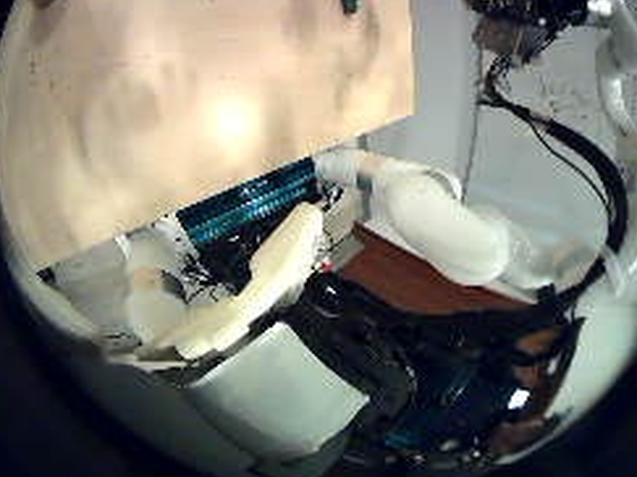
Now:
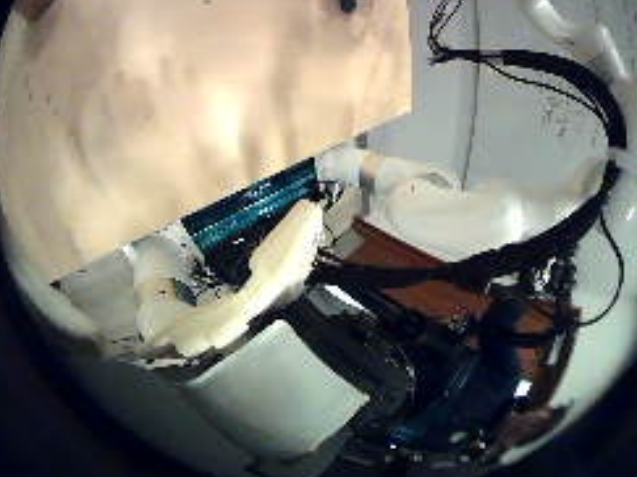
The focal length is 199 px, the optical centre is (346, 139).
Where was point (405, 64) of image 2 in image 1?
[408, 66]
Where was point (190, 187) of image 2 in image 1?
[189, 184]
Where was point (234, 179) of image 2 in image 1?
[233, 177]
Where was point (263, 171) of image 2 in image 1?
[261, 170]
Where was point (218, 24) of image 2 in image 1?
[220, 22]
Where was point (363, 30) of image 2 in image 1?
[365, 31]
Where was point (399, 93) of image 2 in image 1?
[402, 95]
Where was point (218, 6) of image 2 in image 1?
[219, 5]
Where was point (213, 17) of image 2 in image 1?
[215, 15]
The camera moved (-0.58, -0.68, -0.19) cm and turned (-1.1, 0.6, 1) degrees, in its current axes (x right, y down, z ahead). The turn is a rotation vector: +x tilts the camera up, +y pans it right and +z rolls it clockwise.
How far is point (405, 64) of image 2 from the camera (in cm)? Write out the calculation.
In image 1: (408, 66)
Lens distortion: small
Without the rotation = (408, 66) rotated by (1.1, -0.6, -1) degrees = (405, 61)
Parallax in y = 61 − 64 = -3 px, too small to triangulate
Depth by eye ≈ 66.0 cm
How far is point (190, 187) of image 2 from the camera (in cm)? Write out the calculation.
In image 1: (189, 184)
Lens distortion: too large to triangulate
Depth by eye ≈ 25.6 cm
